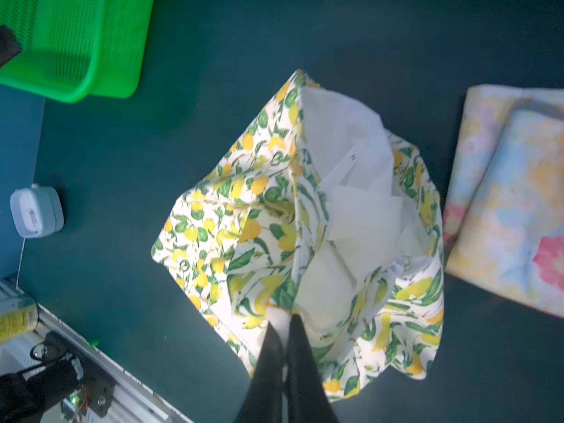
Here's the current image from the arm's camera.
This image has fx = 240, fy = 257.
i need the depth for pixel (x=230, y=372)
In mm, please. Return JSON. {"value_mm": 364}
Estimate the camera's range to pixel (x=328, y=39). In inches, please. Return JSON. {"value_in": 12.0}
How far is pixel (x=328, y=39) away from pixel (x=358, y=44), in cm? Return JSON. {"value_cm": 4.0}
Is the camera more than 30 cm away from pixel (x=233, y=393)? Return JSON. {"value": true}
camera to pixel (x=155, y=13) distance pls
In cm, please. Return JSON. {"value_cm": 39.1}
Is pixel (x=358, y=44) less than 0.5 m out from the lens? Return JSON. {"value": true}
